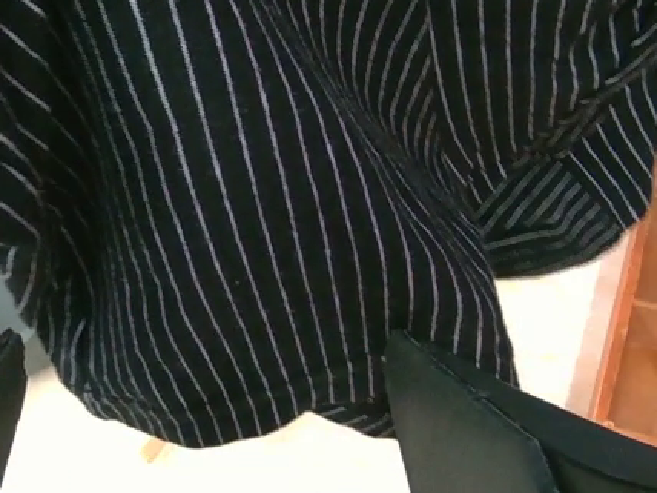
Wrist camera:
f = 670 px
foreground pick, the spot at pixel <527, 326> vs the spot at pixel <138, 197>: the spot at pixel <138, 197>
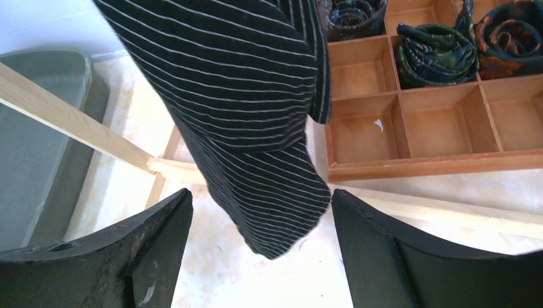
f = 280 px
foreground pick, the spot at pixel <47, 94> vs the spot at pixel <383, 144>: the spot at pixel <47, 94>
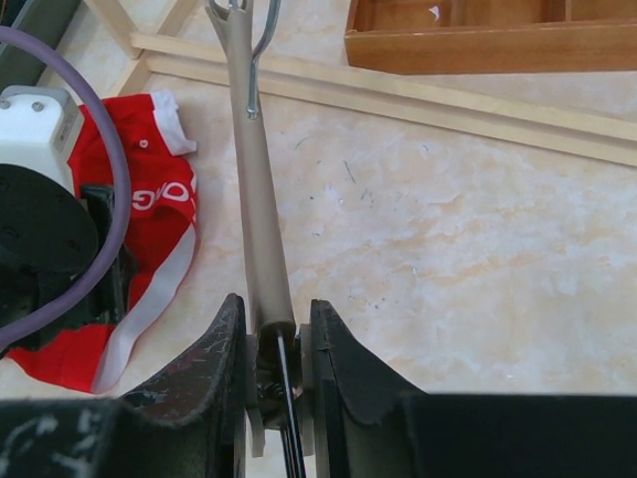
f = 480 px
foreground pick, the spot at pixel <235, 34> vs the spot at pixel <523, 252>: the spot at pixel <235, 34>
